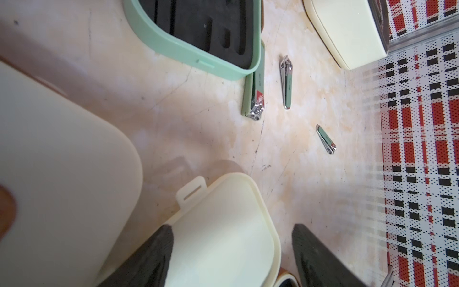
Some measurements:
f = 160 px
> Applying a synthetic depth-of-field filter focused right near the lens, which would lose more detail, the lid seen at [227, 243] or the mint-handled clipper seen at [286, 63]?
the mint-handled clipper
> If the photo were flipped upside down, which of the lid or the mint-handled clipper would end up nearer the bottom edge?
the mint-handled clipper
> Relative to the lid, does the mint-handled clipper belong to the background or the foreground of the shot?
the background
